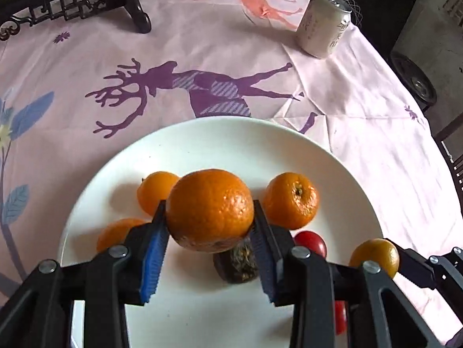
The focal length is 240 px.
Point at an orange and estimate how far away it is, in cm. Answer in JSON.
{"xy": [209, 206], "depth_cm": 9.4}
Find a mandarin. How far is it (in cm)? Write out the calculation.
Position in the image: (154, 189)
Edges: (142, 209), (165, 171)
Apparent span = √((165 - 142)² + (209 - 171)²) = 44 px
True span ≈ 3.0 cm
Distance from the camera = focal length · true span / apparent span = 240 · 3.0 / 44 = 16.4 cm
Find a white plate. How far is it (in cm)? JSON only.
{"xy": [209, 343], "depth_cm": 13.2}
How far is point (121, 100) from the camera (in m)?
0.231
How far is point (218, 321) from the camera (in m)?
0.142
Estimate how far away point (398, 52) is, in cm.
103.5
